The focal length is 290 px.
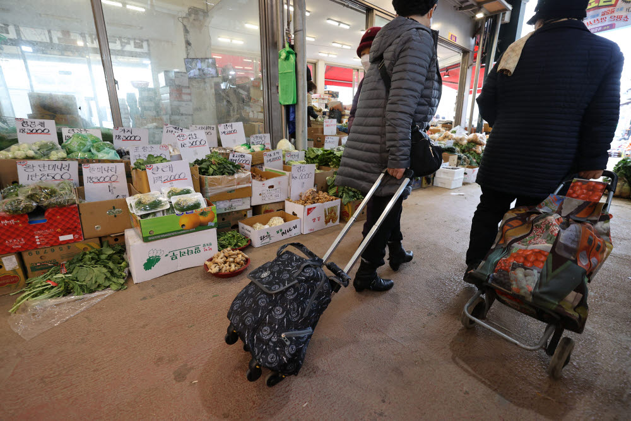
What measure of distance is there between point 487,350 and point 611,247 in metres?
0.82

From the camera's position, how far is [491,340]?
5.72 ft

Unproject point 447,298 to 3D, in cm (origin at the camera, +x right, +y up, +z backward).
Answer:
(99, -66, -215)

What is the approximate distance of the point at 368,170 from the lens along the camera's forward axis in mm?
1870

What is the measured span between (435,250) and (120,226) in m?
2.97

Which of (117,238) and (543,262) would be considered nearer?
(543,262)

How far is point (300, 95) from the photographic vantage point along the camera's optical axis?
4535mm

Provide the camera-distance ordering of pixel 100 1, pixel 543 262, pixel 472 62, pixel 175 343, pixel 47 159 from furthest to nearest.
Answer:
pixel 472 62
pixel 100 1
pixel 47 159
pixel 175 343
pixel 543 262

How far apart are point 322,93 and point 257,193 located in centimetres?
1087

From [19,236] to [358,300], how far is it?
249 centimetres

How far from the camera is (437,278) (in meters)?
2.43

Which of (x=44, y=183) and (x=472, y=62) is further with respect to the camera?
(x=472, y=62)

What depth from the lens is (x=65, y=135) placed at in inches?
121

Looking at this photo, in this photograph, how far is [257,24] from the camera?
14.6 ft

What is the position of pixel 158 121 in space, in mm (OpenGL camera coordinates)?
(-2135, 1211, -3902)

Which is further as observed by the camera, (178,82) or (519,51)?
(178,82)

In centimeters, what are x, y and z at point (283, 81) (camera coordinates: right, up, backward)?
(-51, 202, -450)

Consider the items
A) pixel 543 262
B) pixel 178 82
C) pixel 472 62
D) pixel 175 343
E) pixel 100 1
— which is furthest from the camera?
pixel 472 62

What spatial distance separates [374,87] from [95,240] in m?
2.51

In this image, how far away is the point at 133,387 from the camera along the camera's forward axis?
4.58ft

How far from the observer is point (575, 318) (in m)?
1.23

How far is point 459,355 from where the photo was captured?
1.62 m

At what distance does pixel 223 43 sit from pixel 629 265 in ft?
18.1
